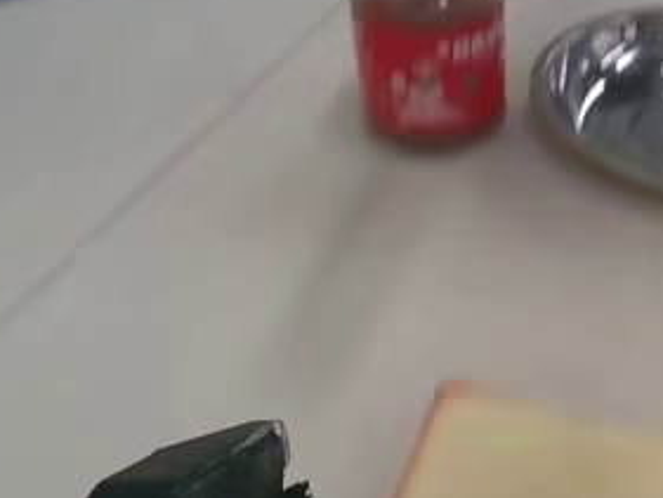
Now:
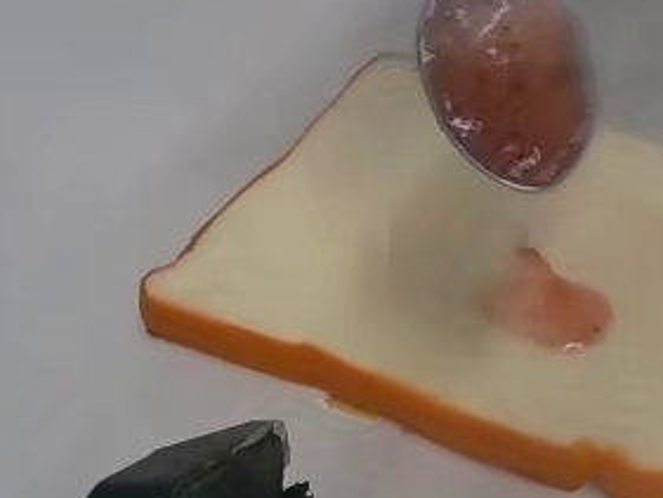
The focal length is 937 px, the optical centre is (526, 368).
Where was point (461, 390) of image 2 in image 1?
out of view
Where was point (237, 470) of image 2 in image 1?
on the gripper
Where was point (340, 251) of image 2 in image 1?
out of view
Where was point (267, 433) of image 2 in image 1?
on the gripper
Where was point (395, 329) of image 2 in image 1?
out of view
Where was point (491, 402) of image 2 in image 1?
out of view
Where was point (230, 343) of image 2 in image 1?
out of view
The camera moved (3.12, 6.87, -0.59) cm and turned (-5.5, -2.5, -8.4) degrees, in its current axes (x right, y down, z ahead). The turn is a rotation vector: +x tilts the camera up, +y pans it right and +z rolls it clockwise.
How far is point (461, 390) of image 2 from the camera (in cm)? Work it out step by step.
Same point in image 1: out of view, so can't triangulate
Depth ~ 19.3 cm
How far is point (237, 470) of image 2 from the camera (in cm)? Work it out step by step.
Same point in image 1: it moves with the camera, so can't triangulate
Depth ~ 8.7 cm
